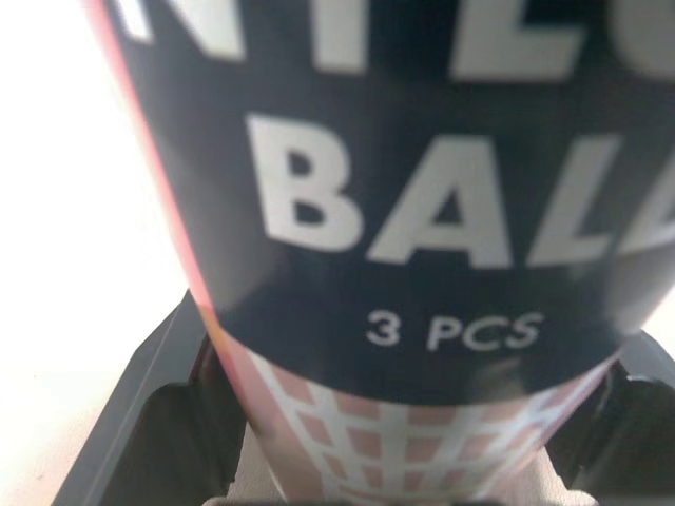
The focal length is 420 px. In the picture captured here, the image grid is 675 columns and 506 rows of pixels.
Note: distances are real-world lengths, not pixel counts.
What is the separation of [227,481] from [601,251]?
6.5 cm

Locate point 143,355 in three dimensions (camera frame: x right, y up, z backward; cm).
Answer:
(-2.9, -1.5, -6.1)

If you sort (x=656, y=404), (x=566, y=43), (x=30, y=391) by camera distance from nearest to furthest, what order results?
(x=566, y=43) → (x=656, y=404) → (x=30, y=391)

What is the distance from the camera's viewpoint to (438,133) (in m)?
0.03

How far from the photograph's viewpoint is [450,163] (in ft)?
0.12

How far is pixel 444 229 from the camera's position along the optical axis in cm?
3.9

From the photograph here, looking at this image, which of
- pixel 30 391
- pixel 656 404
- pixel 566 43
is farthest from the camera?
pixel 30 391

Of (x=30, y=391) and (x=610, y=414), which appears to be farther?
(x=30, y=391)

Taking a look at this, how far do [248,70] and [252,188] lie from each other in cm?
1.1

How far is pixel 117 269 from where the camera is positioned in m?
0.12

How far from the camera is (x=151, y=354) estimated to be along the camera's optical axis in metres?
0.06

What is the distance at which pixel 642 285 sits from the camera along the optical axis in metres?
0.05

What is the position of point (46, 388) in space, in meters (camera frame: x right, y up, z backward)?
(-0.067, -0.031, -0.094)

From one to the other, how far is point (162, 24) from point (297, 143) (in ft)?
0.05

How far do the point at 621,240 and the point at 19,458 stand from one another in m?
0.11

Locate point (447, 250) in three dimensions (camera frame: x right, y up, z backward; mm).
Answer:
(10, 0, -40)

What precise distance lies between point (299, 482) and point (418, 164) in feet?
0.18

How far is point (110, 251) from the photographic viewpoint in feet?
0.42

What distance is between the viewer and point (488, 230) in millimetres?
38

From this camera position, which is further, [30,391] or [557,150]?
[30,391]

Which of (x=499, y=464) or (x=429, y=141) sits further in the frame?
(x=499, y=464)

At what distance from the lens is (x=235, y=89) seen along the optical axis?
36mm
